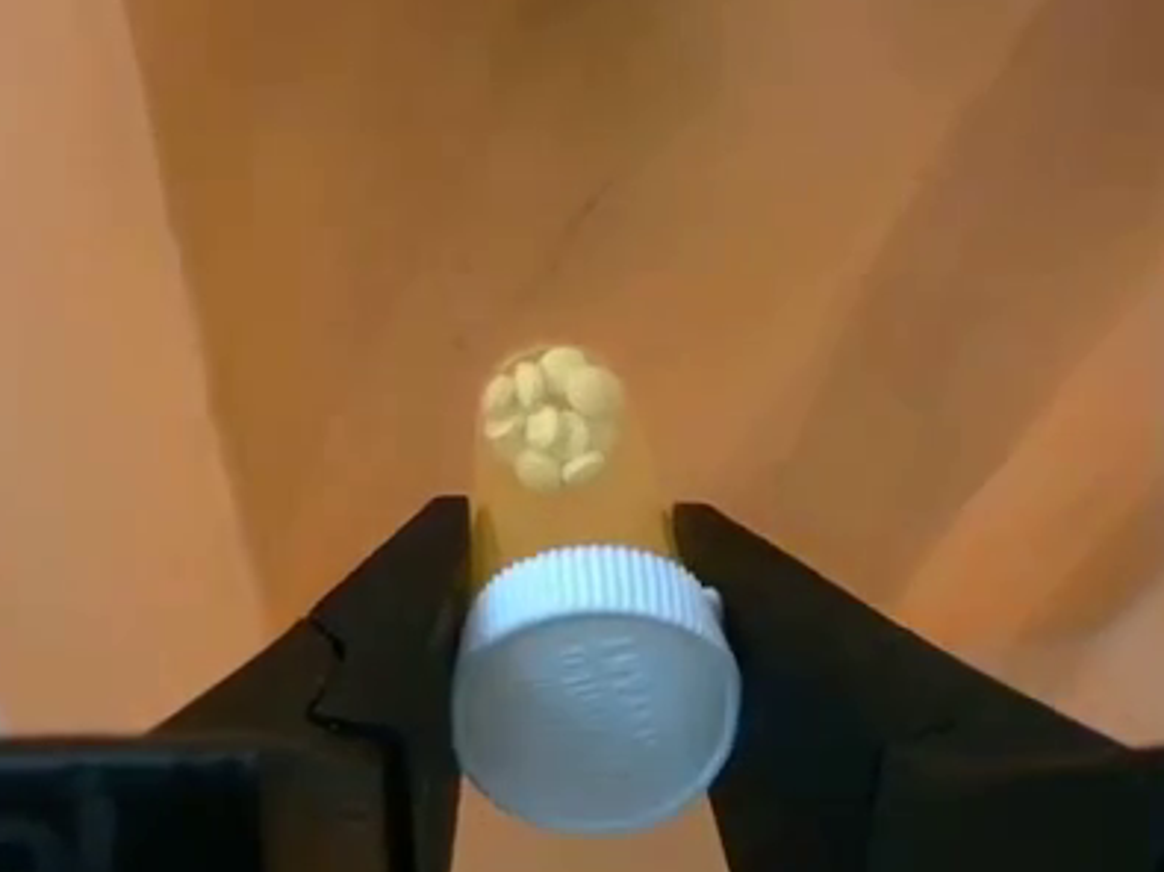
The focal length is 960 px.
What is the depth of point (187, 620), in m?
0.18
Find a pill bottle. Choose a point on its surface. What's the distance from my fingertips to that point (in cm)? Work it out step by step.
Where the fingertips would meet: at (585, 556), depth ≈ 11.0 cm
Pill bottle: at (596, 670), depth ≈ 8.3 cm
Forward = object depth - fingertip depth = 8.3 - 11.0 = -2.7 cm
Right of the fingertips ≈ -0.1 cm
Down from the fingertips ≈ 0.5 cm
Straight-line distance = √(forward² + right² + down²) = √((-2.7)² + (-0.1)² + 0.5²) = 2.7 cm
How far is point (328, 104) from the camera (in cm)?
14.8
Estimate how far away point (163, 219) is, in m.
0.15
